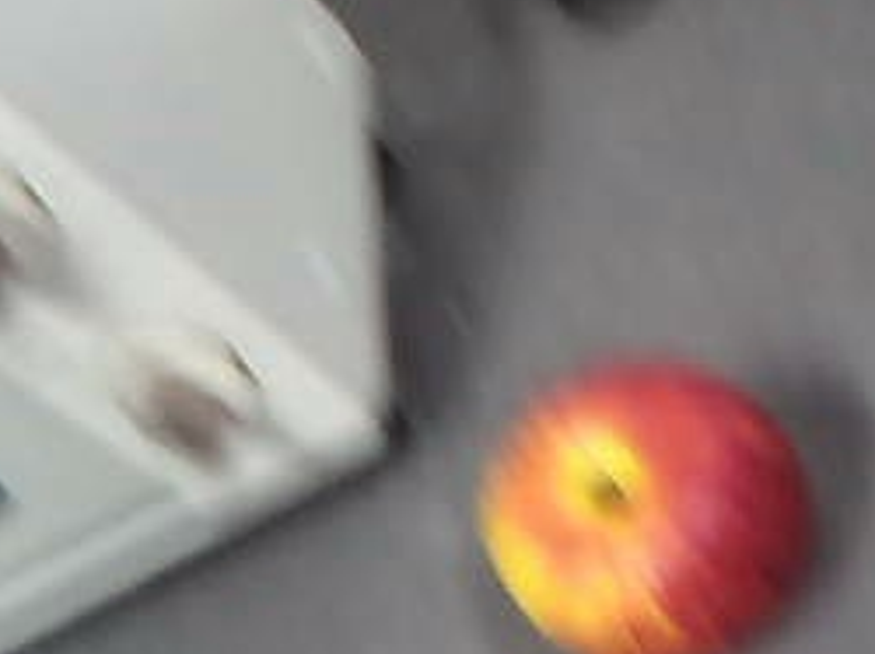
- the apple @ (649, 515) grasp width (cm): 7.4
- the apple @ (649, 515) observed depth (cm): 35.2
